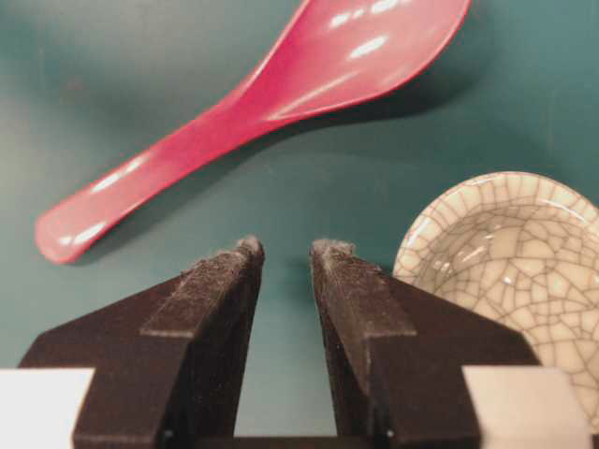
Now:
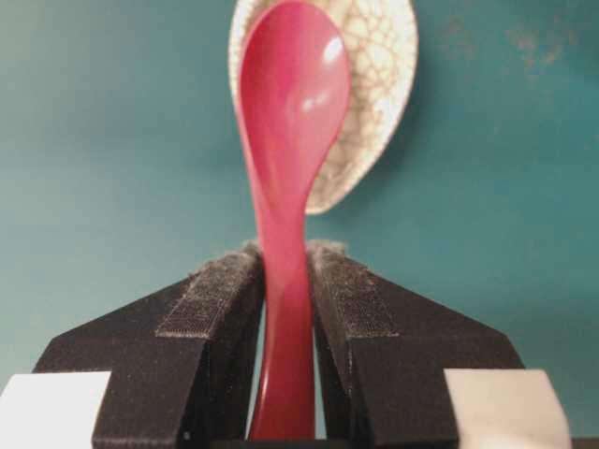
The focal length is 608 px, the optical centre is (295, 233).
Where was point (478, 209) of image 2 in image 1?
out of view
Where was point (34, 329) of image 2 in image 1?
out of view
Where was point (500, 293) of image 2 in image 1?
out of view
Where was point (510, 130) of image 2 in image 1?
out of view
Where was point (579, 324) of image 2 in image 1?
out of view
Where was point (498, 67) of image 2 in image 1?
out of view
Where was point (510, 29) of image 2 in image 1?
out of view
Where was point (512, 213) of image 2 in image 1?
out of view
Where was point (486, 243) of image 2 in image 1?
out of view
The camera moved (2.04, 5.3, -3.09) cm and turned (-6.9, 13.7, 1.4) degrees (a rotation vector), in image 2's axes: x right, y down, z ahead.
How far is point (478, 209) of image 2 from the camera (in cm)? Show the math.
Match in image 1: out of view, so can't triangulate
Estimated depth ≈ 25.4 cm
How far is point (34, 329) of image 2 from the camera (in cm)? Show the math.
Match in image 1: out of view, so can't triangulate
Estimated depth ≈ 22.5 cm
